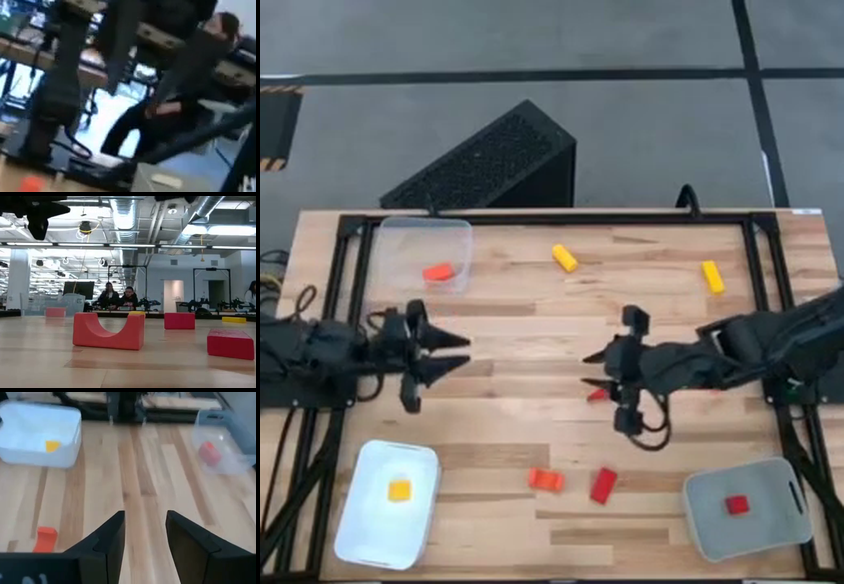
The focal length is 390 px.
How much more remote from the camera is the point at 31,159 than the small red block seen at 29,188?
Answer: Roughly 4.1 inches farther from the camera.
What depth does the camera see the point at 19,25 at?
Answer: Depth: 90.7 inches.
Range to the point at 43,97?
Answer: 26.0 inches, roughly.
Let me check the distance from the point at 175,52 to the small red block seen at 29,188.
Answer: About 14.0 inches.
So how far away from us is the point at 175,52 in this picture?
Answer: About 13.5 inches from the camera.
